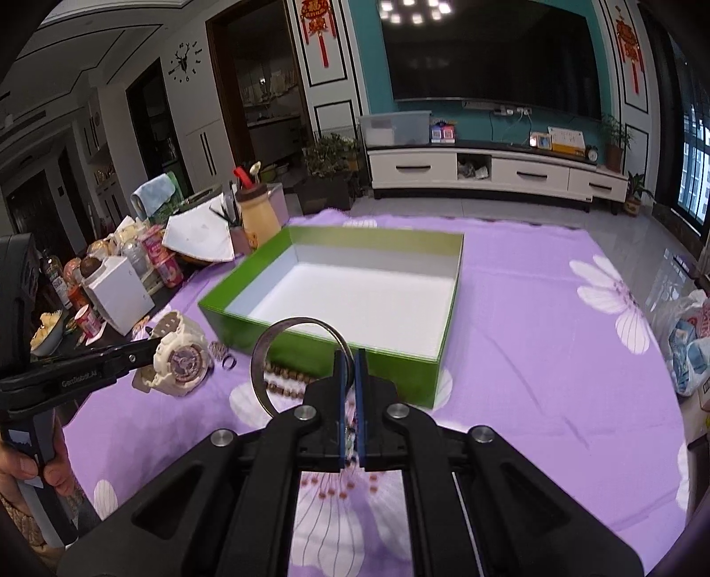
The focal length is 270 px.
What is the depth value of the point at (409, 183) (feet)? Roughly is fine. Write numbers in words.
Six feet.
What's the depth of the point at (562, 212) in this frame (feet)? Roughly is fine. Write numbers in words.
Five feet.
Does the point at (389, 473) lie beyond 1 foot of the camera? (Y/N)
N.
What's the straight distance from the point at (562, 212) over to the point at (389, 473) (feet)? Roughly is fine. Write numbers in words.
Seven feet.
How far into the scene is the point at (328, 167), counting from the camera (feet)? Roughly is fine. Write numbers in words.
Six feet.
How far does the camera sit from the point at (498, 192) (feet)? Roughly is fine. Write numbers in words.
Five feet.
